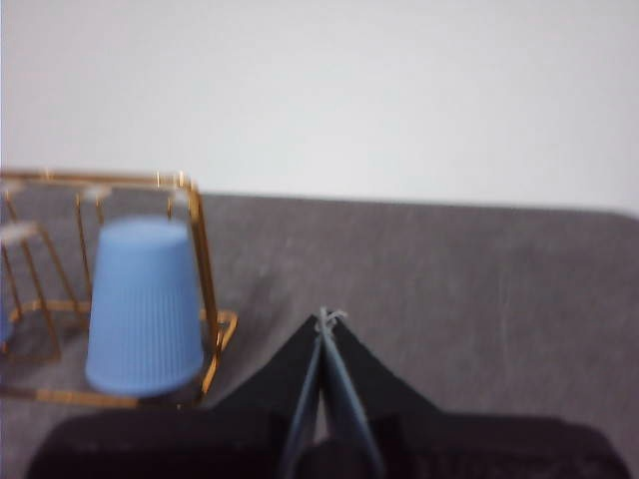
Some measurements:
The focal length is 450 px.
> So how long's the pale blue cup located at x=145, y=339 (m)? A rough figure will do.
0.12 m
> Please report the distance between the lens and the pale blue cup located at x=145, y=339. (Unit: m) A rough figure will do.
0.30 m
